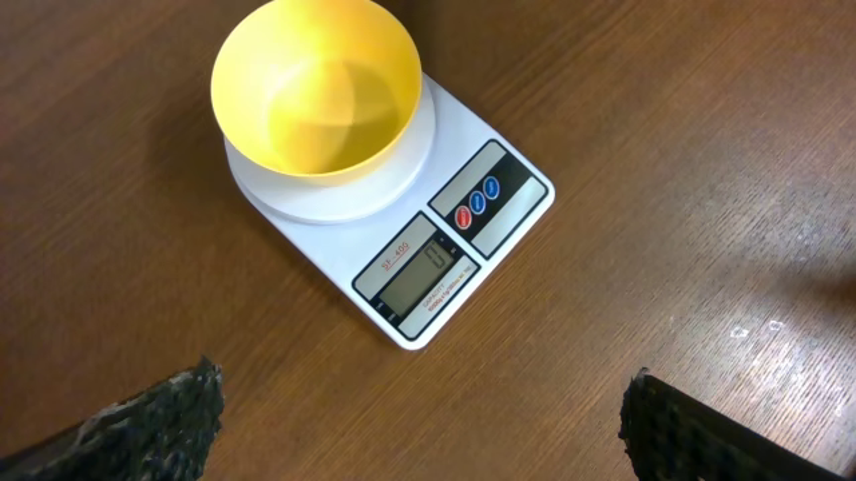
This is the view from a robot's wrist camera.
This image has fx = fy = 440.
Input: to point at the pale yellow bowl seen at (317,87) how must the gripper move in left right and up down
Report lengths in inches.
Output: left by 2.9 in / up by 1.4 in
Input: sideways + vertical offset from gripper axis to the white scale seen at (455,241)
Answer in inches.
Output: right by 0.7 in / down by 2.2 in
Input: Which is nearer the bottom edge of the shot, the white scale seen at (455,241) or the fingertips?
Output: the fingertips
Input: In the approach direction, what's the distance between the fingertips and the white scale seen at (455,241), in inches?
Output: about 7.5 in
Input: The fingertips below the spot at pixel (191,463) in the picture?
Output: no
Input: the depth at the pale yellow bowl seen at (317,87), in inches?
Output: about 11.5 in
